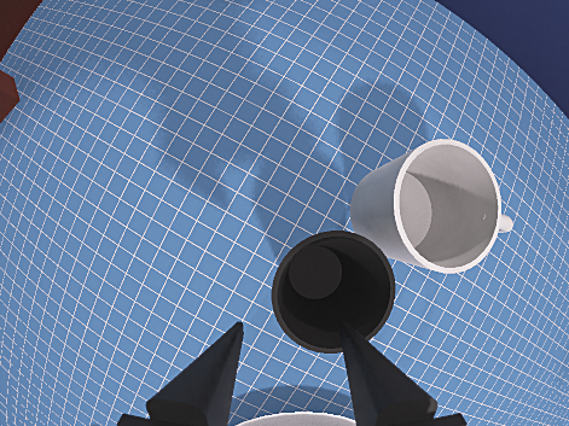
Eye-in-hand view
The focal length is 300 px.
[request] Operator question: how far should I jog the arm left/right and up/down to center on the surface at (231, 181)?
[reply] 0.045 metres to the left, then 0.060 metres up.
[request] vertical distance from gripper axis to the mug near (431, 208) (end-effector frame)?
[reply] 0.041 metres up.
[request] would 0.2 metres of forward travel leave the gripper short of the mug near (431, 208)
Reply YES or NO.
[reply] NO.
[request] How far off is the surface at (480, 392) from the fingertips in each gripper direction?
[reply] 0.198 metres to the right, then 0.144 metres down, then 0.071 metres forward.
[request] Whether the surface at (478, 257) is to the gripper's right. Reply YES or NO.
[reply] YES.
